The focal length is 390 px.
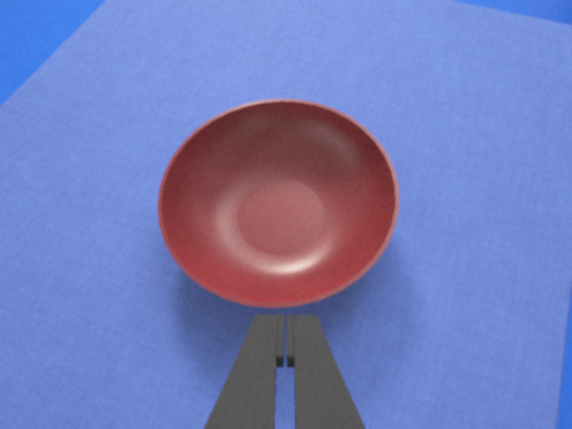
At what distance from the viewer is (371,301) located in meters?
0.30

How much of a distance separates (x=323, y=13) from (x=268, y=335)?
449mm

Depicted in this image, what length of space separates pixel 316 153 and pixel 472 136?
15.0 cm

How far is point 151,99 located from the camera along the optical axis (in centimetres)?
40.8

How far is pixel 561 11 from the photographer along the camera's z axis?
5.391ft

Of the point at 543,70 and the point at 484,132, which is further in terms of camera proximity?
the point at 543,70

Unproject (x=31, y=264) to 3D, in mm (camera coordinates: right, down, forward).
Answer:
(-213, 42, 327)

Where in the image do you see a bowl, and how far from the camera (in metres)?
[278, 202], 0.338 metres

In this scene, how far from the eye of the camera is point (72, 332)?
298 mm

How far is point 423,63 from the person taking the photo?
0.41 meters

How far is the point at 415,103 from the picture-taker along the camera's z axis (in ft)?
1.28

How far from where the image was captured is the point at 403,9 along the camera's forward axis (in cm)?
45.7

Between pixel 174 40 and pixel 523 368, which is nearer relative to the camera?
pixel 523 368

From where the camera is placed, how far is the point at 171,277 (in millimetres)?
315

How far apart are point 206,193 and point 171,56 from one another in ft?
0.66

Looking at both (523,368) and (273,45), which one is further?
(273,45)

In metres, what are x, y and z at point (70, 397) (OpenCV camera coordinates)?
(-0.153, 0.130, 0.277)

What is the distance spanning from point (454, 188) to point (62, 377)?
34.6 cm
